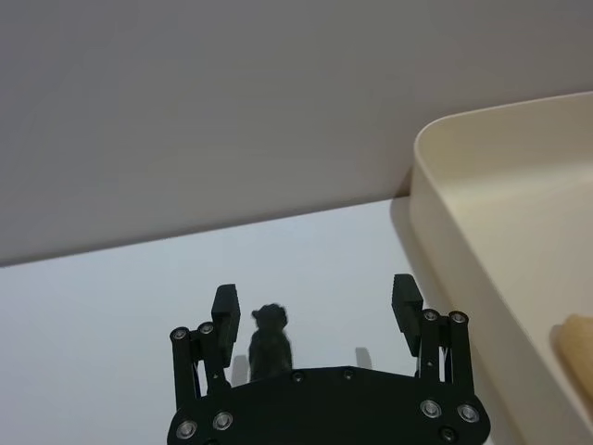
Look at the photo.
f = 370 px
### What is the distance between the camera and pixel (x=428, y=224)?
26.3cm

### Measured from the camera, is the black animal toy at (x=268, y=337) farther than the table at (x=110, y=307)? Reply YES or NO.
NO

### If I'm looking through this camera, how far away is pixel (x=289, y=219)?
32.5cm

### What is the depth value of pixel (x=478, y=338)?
21.9cm

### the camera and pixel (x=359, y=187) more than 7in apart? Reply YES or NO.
YES

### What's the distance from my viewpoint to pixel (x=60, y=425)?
21.3cm

